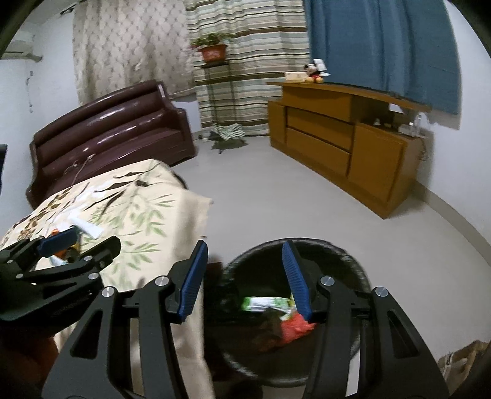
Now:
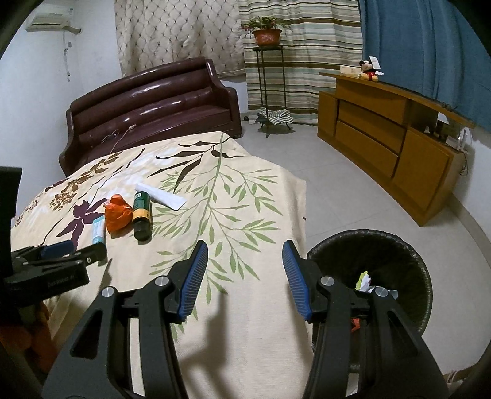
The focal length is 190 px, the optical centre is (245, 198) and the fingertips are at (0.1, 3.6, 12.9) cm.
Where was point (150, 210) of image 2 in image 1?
[79, 240]
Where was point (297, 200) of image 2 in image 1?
[194, 220]
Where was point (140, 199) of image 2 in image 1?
[71, 232]
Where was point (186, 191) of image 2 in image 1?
[105, 221]
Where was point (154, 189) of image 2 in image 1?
[83, 222]
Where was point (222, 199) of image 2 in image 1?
[126, 227]
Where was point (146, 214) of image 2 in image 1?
[74, 244]
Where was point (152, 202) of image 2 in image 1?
[82, 233]
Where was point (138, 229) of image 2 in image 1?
[68, 256]
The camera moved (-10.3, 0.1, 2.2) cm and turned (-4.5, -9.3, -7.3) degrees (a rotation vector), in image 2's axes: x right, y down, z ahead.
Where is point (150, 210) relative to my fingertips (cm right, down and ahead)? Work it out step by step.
In image 1: (79, 240)
Lens distortion: too large to triangulate
Depth by eye ≈ 23.0 cm
Right of the camera ≈ -12.7 cm
Down from the camera ≈ 1.6 cm
From the fingertips = (right, down, depth) - fingertips = (-12.7, 1.6, 23.0) - (0.1, 3.6, 12.9) = (-12.8, -2.0, 10.1) cm
Between the fingers? no
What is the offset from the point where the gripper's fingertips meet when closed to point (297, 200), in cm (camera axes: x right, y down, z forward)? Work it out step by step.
In image 1: (194, 220)
Lens distortion: small
With the camera's turn undone = (194, 220) rotated by (4.5, 9.3, 7.3) degrees = (225, 200)
Disparity in x = 225 - 297 = -72 px
Pixels from centre = 225 - 245 = -20 px
Depth = (focal length * move right - pixels from centre * move ahead) / disparity = (190 * (-10.3) - (-20) * 2.2) / (-72) = (-1957 - (-44)) / (-72) = -1913 / (-72) = 26.6 cm
Right of the camera = (x - centre x) * depth / focal length = (297 - 245) * 26.6 / 190 = 7.3 cm
Down from the camera = (y - centre y) * depth / focal length = (200 - 198) * 26.6 / 190 = 0.3 cm
From the fingertips = (right, down, depth) - fingertips = (7.3, 0.3, 26.6) - (0.1, 3.6, 12.9) = (7.2, -3.3, 13.7) cm
Between the fingers? no
